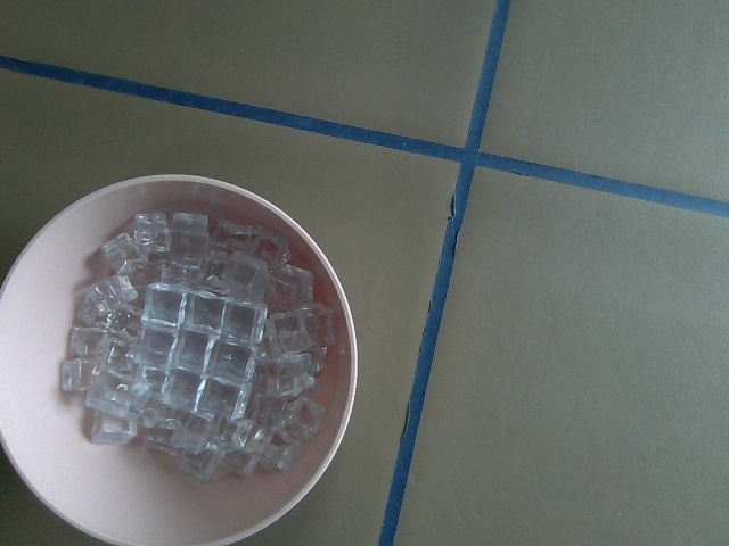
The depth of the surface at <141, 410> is 32.9 cm.
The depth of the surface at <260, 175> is 37.9 cm.
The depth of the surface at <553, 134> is 37.1 cm.
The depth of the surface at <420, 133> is 37.5 cm.
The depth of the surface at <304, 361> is 32.1 cm.
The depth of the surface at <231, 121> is 38.1 cm.
